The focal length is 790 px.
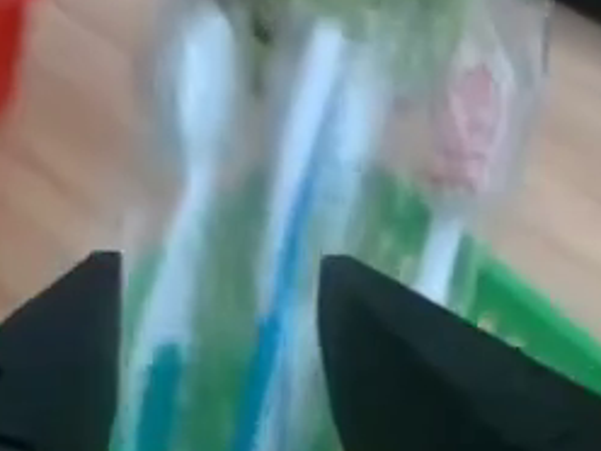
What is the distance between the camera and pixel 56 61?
0.841ft

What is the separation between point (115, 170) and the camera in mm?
239

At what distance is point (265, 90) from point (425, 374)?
10.4 centimetres

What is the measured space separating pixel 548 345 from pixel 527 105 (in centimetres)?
4.9

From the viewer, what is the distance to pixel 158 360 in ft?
0.505

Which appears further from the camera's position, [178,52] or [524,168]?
[524,168]

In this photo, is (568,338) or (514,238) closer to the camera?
(568,338)

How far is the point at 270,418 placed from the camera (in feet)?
0.519

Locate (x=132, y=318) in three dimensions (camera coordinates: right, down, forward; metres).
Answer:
(-0.034, 0.018, 0.156)

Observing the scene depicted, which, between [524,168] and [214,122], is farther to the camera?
[524,168]

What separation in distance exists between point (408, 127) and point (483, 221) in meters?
0.025

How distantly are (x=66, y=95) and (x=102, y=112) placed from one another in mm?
14

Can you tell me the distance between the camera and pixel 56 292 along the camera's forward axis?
89mm

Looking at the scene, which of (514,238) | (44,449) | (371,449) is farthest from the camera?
(514,238)

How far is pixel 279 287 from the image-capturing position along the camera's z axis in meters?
0.164

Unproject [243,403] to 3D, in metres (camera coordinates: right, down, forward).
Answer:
(-0.012, 0.034, 0.158)

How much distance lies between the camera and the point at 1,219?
222 millimetres

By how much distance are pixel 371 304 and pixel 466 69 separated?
0.089 meters

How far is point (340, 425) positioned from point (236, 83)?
3.45 inches

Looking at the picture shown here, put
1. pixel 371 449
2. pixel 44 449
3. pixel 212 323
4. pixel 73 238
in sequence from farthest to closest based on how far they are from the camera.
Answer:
1. pixel 73 238
2. pixel 212 323
3. pixel 371 449
4. pixel 44 449

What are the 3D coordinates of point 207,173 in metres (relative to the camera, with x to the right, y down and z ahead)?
(-0.020, -0.011, 0.163)

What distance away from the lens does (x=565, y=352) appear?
172 millimetres

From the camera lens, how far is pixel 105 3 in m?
0.275
